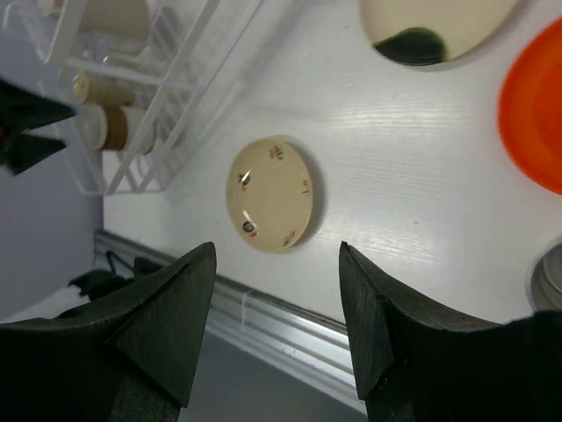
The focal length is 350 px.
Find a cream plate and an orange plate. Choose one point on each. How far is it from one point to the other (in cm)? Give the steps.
Cream plate: pixel (270, 197), depth ≈ 47.1 cm
Orange plate: pixel (531, 92), depth ≈ 28.4 cm
Gap across the image ≈ 24.1 cm
Depth gap = 47.1 − 28.4 = 18.7 cm
Straight-line distance = √(gap across the image² + depth gap²) = √(24.1² + 18.7²) = 30.5 cm
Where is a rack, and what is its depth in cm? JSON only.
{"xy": [196, 34], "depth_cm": 38.9}
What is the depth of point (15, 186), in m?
0.682
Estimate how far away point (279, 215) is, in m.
0.463
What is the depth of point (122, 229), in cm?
74.1
